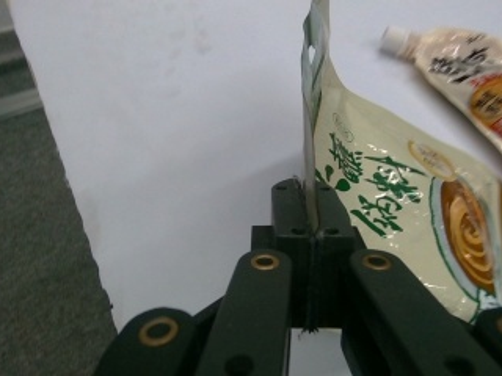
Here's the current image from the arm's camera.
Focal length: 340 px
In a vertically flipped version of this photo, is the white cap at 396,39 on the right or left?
right

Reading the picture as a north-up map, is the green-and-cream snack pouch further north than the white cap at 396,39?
no

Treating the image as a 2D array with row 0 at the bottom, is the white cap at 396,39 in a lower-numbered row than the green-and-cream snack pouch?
no

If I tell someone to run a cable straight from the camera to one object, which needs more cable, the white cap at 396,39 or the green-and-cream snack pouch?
the white cap

